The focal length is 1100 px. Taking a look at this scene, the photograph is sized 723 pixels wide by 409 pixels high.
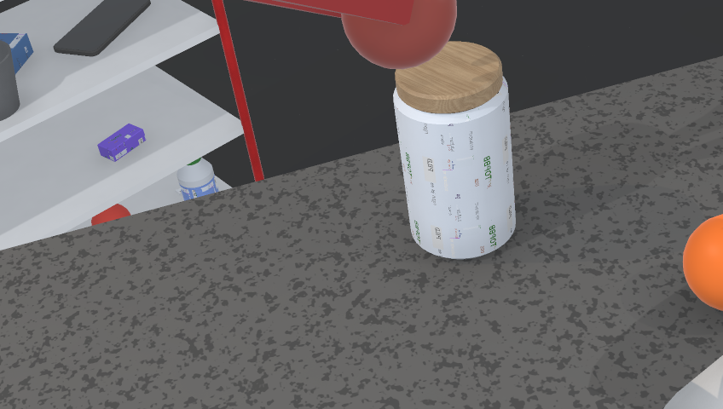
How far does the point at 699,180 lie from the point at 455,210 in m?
0.21

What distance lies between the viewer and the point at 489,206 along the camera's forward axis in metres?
0.80

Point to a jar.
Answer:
(457, 151)

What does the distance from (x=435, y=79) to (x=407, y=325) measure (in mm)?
176

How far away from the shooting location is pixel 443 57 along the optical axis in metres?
0.78

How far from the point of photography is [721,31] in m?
2.57

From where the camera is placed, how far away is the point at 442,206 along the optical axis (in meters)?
0.80

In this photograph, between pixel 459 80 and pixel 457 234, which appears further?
pixel 457 234

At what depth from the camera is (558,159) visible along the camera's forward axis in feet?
3.01

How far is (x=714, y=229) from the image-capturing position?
0.73 meters

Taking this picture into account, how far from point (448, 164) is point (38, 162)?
38.12 inches

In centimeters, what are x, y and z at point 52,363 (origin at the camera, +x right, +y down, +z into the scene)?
(-22.6, 11.6, 80.7)

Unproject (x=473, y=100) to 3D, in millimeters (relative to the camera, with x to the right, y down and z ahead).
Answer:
(76, -71, 748)

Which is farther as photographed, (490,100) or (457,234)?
(457,234)

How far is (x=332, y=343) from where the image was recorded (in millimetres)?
785

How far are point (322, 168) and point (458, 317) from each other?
22.4cm

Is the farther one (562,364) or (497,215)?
(497,215)

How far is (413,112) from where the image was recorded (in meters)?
0.76
